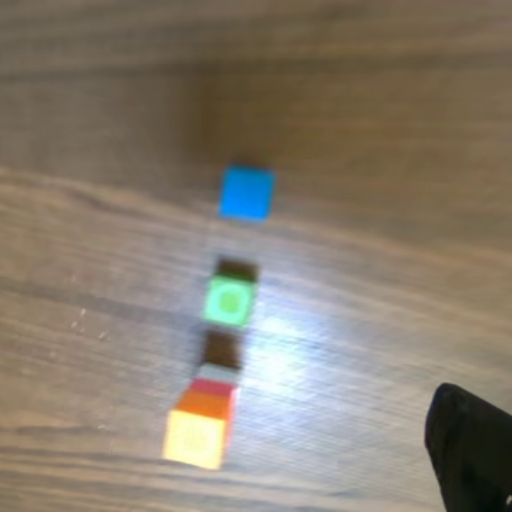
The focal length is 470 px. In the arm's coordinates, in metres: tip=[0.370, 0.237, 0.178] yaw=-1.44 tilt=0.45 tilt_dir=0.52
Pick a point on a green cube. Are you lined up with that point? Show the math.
Green cube: at (231, 293)
Where the gripper would land: (255, 293)
Error right in the picture ≈ -0.013 m
Error up in the picture ≈ -0.001 m
Picture right, in the arm's axes = (cos(yaw), sin(yaw)) = (cos(-1.44), sin(-1.44)) = (0.130, -0.991)
Picture up, in the arm's axes = (-sin(yaw), cos(yaw)) = (0.991, 0.130)
Move = error right × picture right + error up × picture up = -0.013 × (0.130, -0.991) + (-0.001) × (0.991, 0.130) = (-0.003, 0.013) m
Goal = tip + move = (0.370, 0.237) + (-0.003, 0.013) = (0.367, 0.250) m
Distance to move = √((-0.003)² + 0.013²) = 0.013 m
Lined up (within 0.02 m)? 0.013 < 0.02, so yes
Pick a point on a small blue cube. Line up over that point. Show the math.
Small blue cube: at (243, 201)
Where the gripper would land: (255, 293)
Error right in the picture ≈ -0.007 m
Error up in the picture ≈ 0.051 m
Picture right, in the arm's axes = (cos(yaw), sin(yaw)) = (cos(-1.44), sin(-1.44)) = (0.130, -0.991)
Picture up, in the arm's axes = (-sin(yaw), cos(yaw)) = (0.991, 0.130)
Move = error right × picture right + error up × picture up = -0.007 × (0.130, -0.991) + 0.051 × (0.991, 0.130) = (0.050, 0.014) m
Goal = tip + move = (0.370, 0.237) + (0.050, 0.014) = (0.420, 0.251) m
Distance to move = √(0.050² + 0.014²) = 0.052 m
Lined up before the move (within 0.02 m)? 0.052 ≥ 0.02, so no
